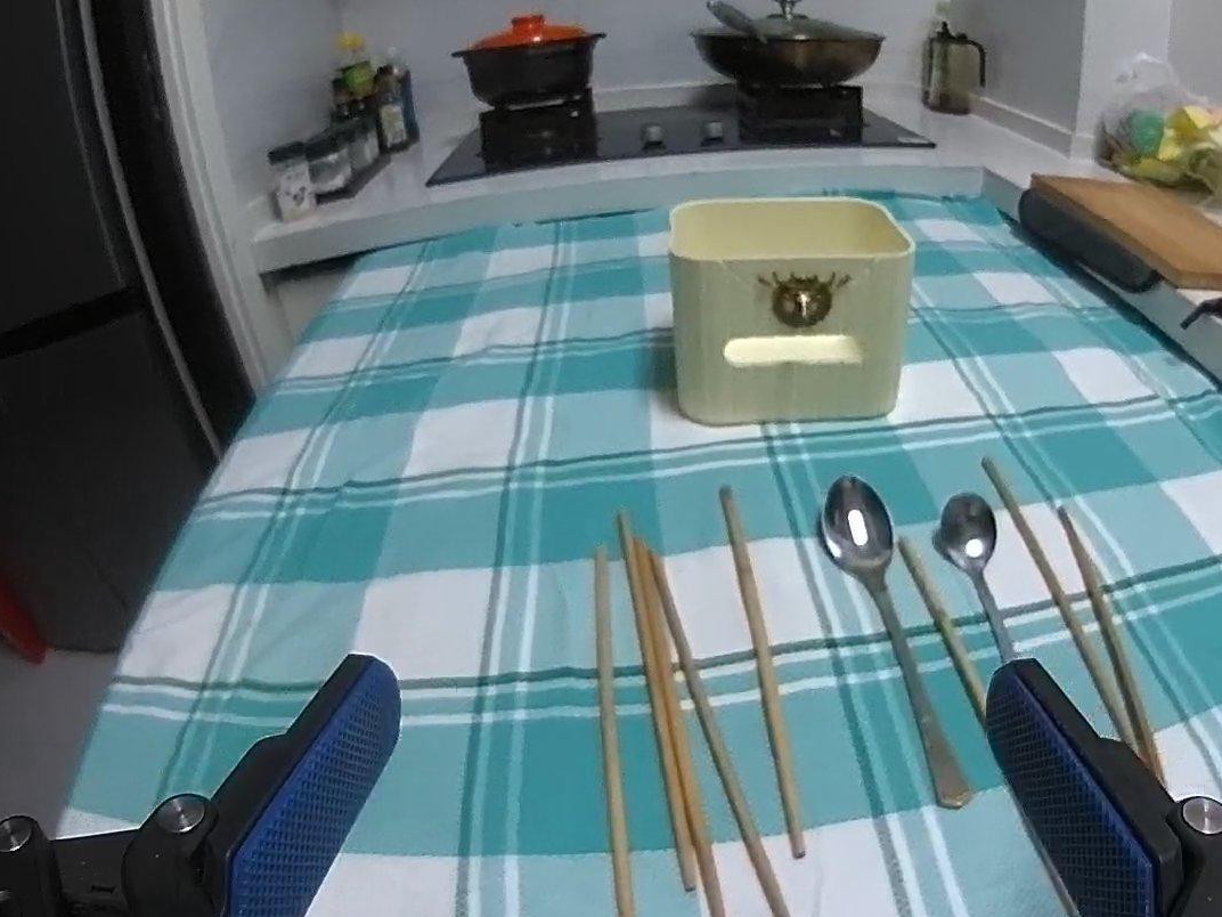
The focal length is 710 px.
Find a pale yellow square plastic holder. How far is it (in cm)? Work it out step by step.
Location: (792, 292)
Edge pixels: (672, 312), (907, 309)
Size in the image = √((907 − 672)² + (312 − 309)²) = 235 px
Actual size ≈ 15.4 cm
Depth = focal length × actual size ÷ size in the image = 710 × 15.4 ÷ 235 = 46.5 cm
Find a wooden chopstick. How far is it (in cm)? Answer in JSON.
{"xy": [728, 508], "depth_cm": 41.3}
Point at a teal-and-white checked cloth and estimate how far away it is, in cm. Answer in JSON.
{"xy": [424, 483], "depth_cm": 45.3}
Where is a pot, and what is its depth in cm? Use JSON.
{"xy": [792, 50], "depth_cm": 90.5}
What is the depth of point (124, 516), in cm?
95.0
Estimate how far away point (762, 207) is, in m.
0.514
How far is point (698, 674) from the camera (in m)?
0.326
